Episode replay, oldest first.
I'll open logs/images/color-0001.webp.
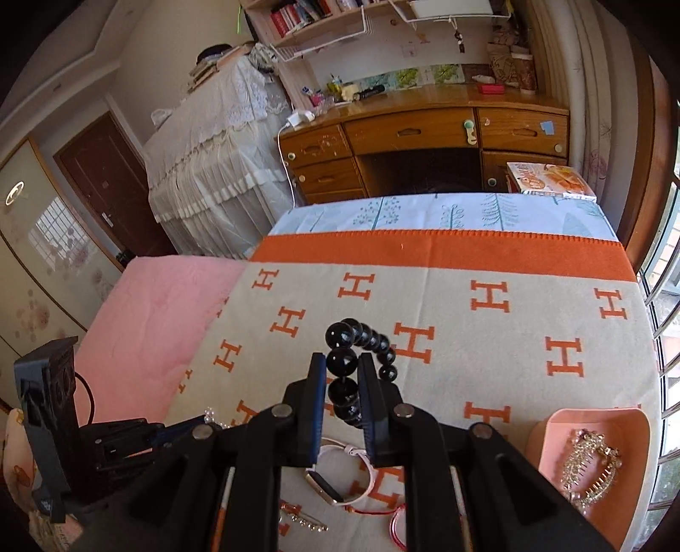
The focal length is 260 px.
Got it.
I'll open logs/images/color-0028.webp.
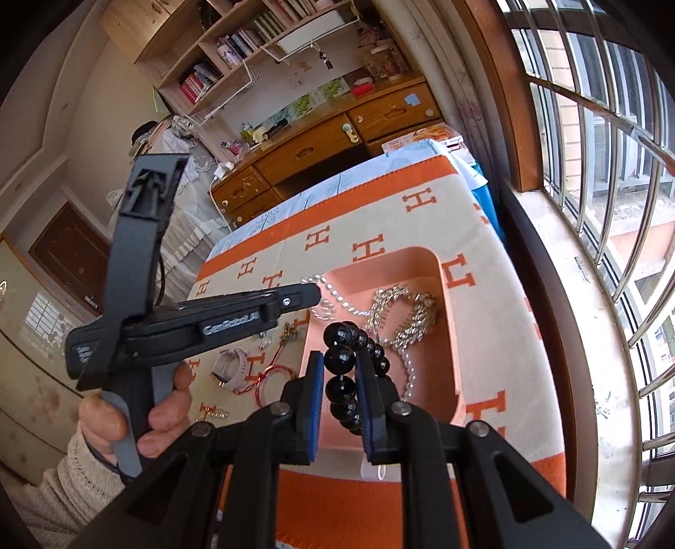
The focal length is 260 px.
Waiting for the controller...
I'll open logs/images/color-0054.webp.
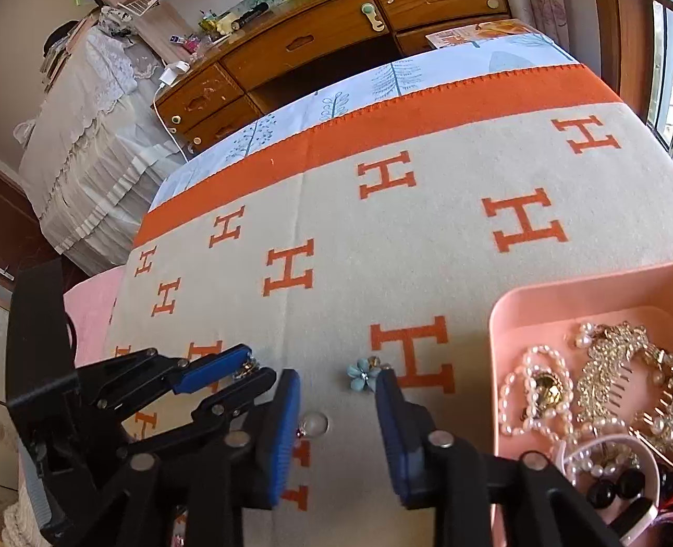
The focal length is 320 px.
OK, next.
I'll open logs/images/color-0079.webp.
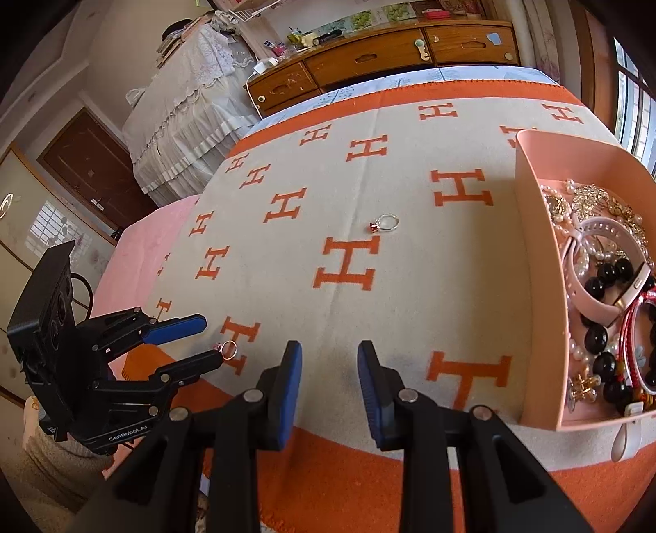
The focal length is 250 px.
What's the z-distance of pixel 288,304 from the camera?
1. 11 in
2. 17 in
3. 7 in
3
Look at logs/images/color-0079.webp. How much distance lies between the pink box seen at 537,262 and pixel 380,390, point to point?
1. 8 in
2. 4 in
2
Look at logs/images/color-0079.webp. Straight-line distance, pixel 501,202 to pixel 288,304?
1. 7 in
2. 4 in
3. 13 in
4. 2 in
1
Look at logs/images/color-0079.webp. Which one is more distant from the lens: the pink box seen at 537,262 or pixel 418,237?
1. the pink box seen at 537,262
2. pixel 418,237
2
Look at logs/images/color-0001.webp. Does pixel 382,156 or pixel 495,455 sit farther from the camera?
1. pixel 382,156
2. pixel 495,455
1
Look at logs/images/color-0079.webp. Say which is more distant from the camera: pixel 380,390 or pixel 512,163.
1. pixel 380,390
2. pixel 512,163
2
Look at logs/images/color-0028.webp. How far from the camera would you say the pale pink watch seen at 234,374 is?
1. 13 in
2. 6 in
1
